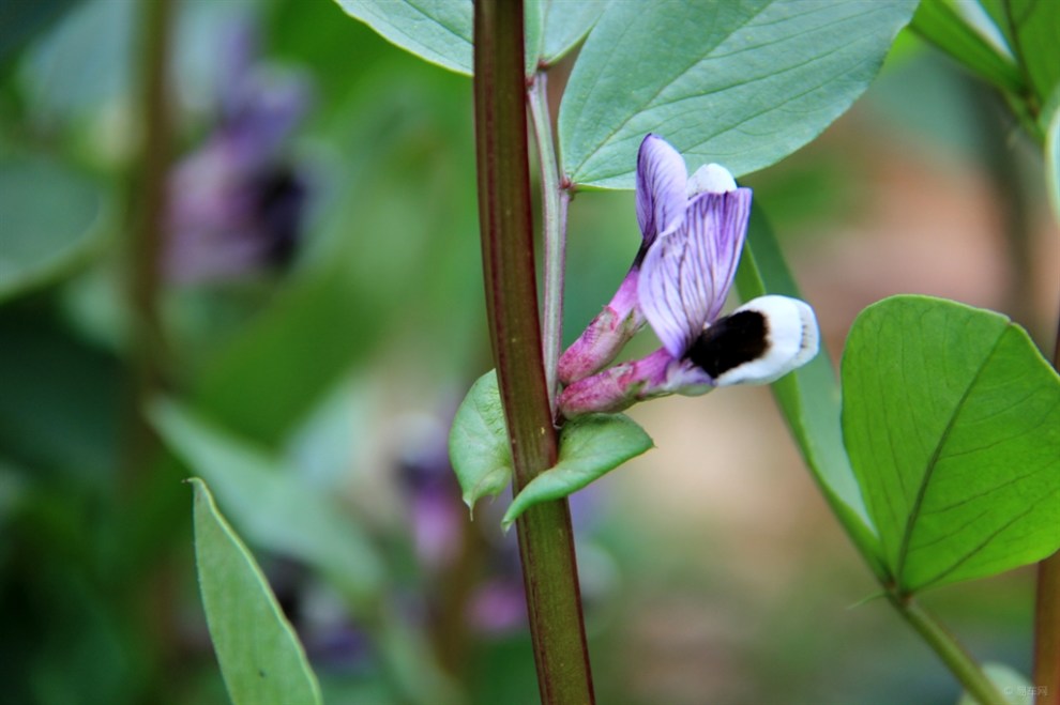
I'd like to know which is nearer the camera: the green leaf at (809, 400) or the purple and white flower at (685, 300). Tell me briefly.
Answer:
Closer: the purple and white flower
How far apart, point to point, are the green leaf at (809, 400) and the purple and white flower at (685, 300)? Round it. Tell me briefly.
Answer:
Roughly 5cm.
